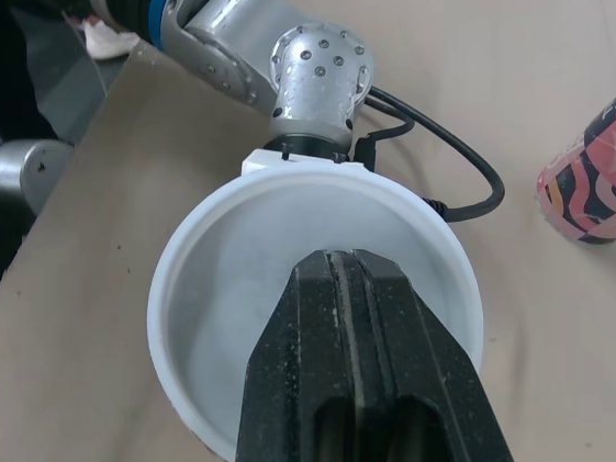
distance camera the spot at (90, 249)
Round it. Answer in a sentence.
The range from the camera to the spot at (90, 249) is 24 centimeters.
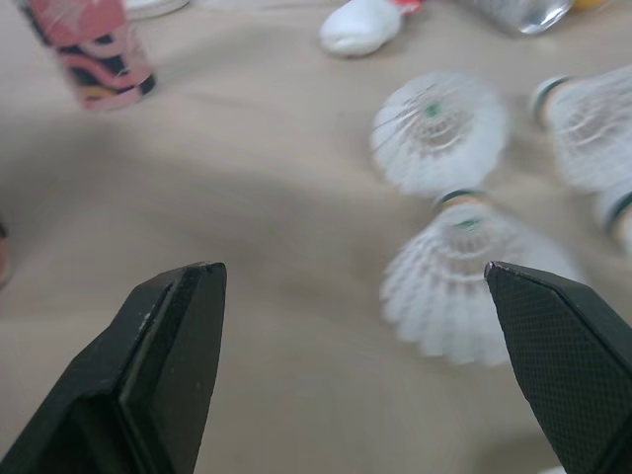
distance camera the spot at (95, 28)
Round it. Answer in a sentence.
The range from the camera to the spot at (95, 28) is 27 centimeters.
